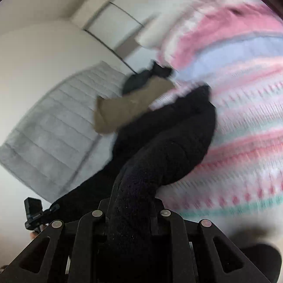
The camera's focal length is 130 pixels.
> camera to the grey quilted headboard seen at (61, 135) distance pls
Tell me briefly.
Around 85.7 cm.
> Measure how far the brown cushion seen at (126, 113) and the grey quilted headboard seen at (61, 135) are from each other. Tell me briefly.
50.3 cm
> What's the z-distance of the brown cushion seen at (126, 113) from the camera? Tell me briefly.
Somewhere near 85.1 cm.
